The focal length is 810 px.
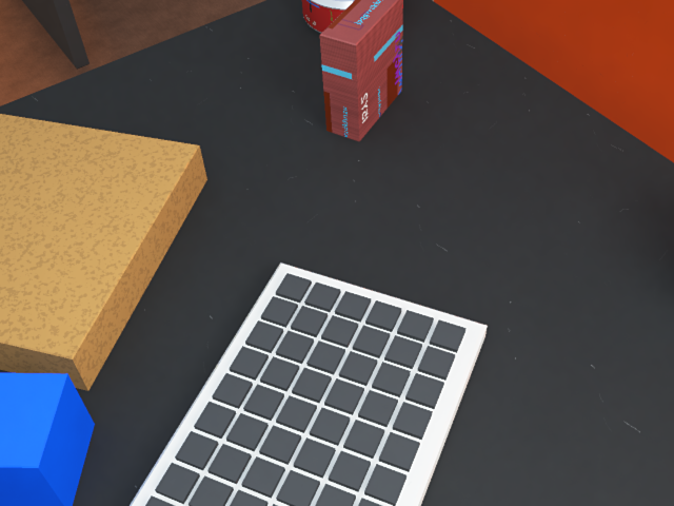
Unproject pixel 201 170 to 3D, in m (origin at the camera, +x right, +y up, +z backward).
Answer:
(-0.092, 0.056, -0.554)

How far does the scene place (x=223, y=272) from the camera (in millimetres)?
510

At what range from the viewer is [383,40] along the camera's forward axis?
0.56 metres

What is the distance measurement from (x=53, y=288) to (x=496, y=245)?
0.884ft

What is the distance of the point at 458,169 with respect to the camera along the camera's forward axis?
1.846 ft

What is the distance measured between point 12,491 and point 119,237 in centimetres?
16.1

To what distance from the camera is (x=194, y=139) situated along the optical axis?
597mm

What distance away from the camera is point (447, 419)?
1.372 ft

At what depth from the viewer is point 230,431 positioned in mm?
416

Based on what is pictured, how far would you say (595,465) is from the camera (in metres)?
0.41

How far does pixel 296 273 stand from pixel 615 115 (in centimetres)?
37.2

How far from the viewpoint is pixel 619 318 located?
47.2 centimetres

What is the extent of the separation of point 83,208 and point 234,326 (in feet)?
0.41

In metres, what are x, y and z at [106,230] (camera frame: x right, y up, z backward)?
(-0.140, 0.014, -0.493)

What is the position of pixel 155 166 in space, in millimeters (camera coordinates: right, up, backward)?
(-119, 57, -530)

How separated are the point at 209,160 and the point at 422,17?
23.8cm

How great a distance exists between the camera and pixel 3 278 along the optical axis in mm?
471
